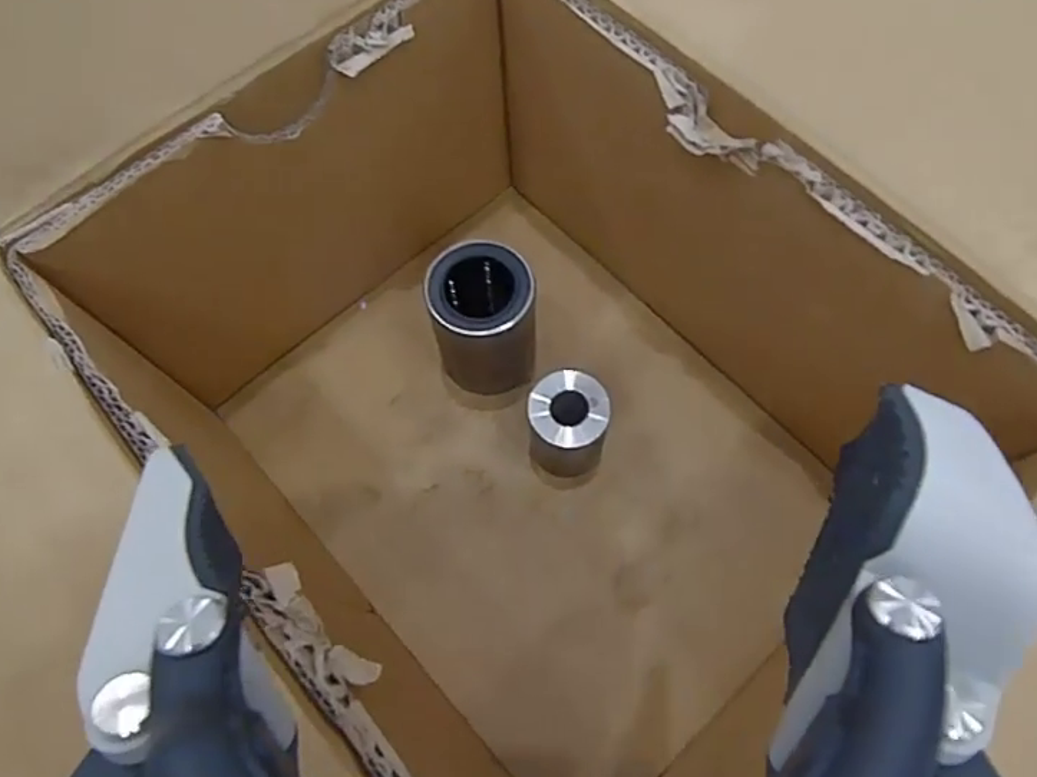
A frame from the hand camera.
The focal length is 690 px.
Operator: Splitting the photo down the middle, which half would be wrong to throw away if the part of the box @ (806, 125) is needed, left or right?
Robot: right
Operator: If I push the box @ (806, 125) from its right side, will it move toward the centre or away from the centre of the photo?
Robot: toward the centre
